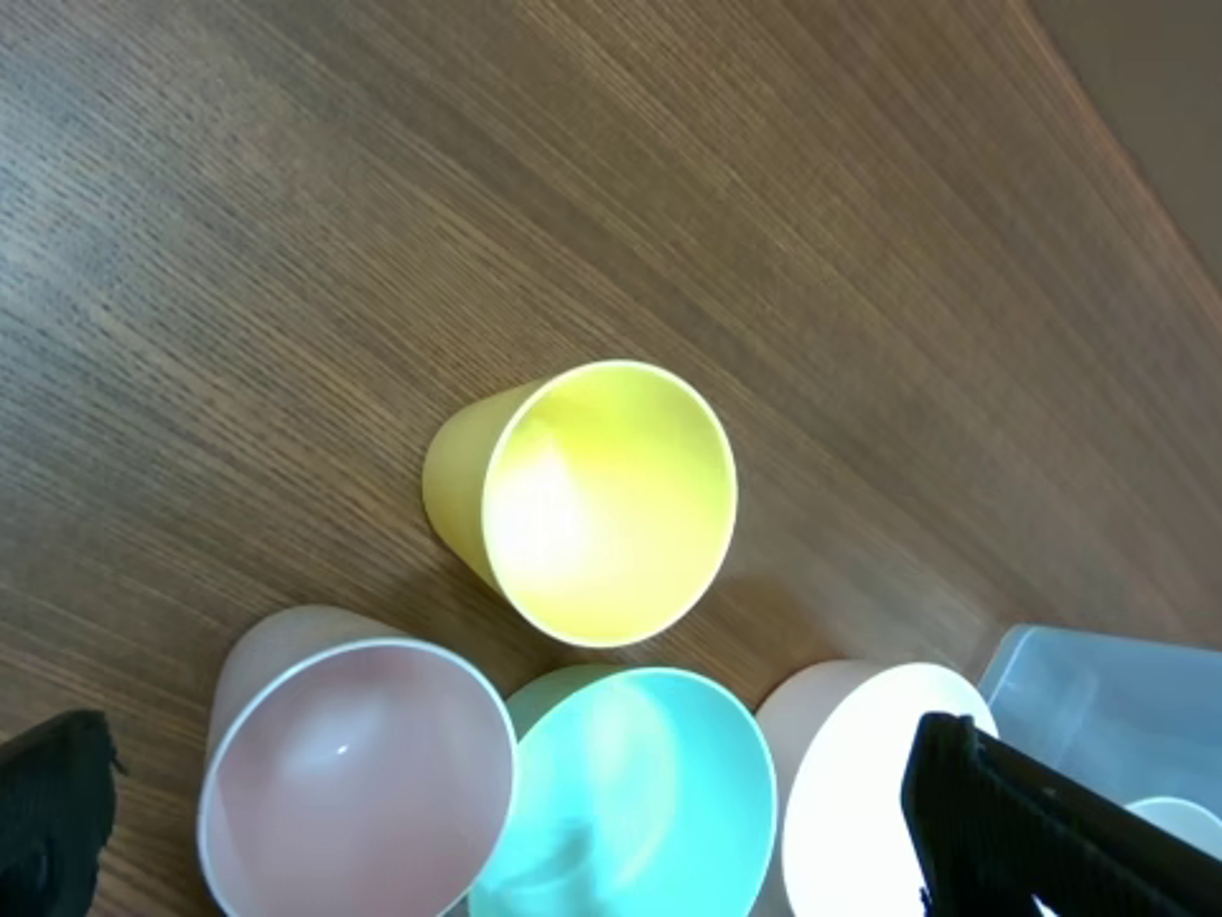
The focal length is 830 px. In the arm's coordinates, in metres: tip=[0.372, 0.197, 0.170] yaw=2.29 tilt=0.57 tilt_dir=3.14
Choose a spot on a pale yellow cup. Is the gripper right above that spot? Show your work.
Pale yellow cup: pixel (576, 475)
Spot straight below the gripper: (284, 543)
Error right in the picture ≈ 0.096 m
Error up in the picture ≈ 0.022 m
Picture right, in the arm's axes = (cos(yaw), sin(yaw)) = (cos(2.29), sin(2.29)) = (-0.659, 0.752)
Picture up, in the arm's axes = (-sin(yaw), cos(yaw)) = (-0.752, -0.659)
Move = error right × picture right + error up × picture up = 0.096 × (-0.659, 0.752) + 0.022 × (-0.752, -0.659) = (-0.080, 0.058) m
New position = tip + move = (0.372, 0.197) + (-0.080, 0.058) = (0.292, 0.255) m
Length of the move = √((-0.080)² + 0.058²) = 0.099 m
Lined up (within 0.02 m)? 0.099 ≥ 0.02, so no
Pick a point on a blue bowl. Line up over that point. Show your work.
Blue bowl: pixel (640, 836)
Spot straight below the gripper: (284, 543)
Error right in the picture ≈ 0.136 m
Error up in the picture ≈ -0.123 m
Picture right, in the arm's axes = (cos(yaw), sin(yaw)) = (cos(2.29), sin(2.29)) = (-0.659, 0.752)
Picture up, in the arm's axes = (-sin(yaw), cos(yaw)) = (-0.752, -0.659)
Move = error right × picture right + error up × picture up = 0.136 × (-0.659, 0.752) + (-0.123) × (-0.752, -0.659) = (0.003, 0.183) m
New position = tip + move = (0.372, 0.197) + (0.003, 0.183) = (0.375, 0.380) m
Length of the move = √(0.003² + 0.183²) = 0.183 m
Lined up to begin with (within 0.02 m)? 0.183 ≥ 0.02, so no
